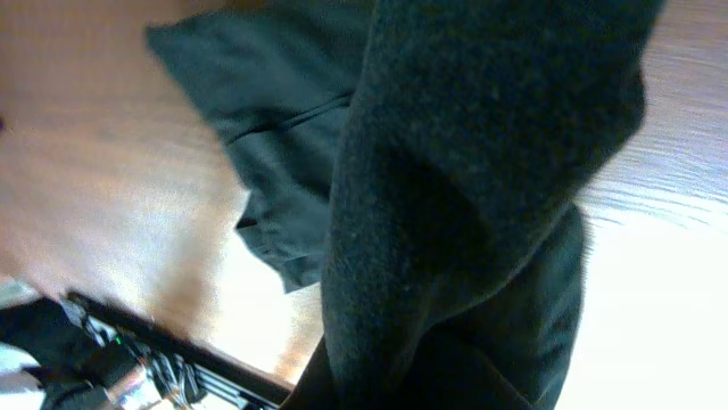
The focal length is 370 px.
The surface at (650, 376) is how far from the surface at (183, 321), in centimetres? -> Estimated: 53.1 centimetres.
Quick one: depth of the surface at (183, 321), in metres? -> I'd estimate 0.526 metres.
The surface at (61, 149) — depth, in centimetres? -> 47.7 centimetres.
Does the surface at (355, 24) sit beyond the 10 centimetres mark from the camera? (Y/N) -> Y
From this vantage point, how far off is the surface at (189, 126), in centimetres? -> I'd say 34.5 centimetres.
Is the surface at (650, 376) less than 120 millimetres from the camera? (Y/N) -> N
